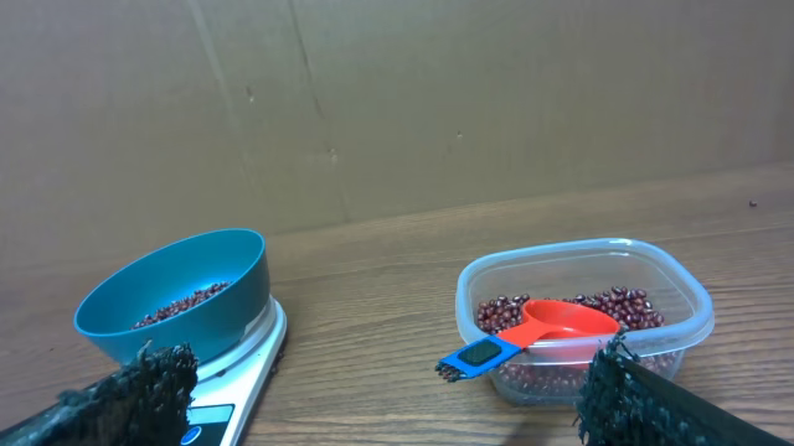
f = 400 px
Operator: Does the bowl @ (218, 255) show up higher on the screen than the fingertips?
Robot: Yes.
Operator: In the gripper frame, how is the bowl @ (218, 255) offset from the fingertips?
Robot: Left: 7.7 in, then down: 5.8 in, then forward: 12.4 in.
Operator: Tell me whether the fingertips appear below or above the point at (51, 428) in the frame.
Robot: Above.
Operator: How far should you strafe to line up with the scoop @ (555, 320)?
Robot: Right: 4.4 in.
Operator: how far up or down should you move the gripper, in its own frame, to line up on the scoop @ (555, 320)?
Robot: Down: 4.3 in.
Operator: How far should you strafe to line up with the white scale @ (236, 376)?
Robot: Left: 5.4 in.
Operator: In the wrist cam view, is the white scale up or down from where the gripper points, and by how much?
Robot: Down: 7.7 in.
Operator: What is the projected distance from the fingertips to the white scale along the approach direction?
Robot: 7.4 in.
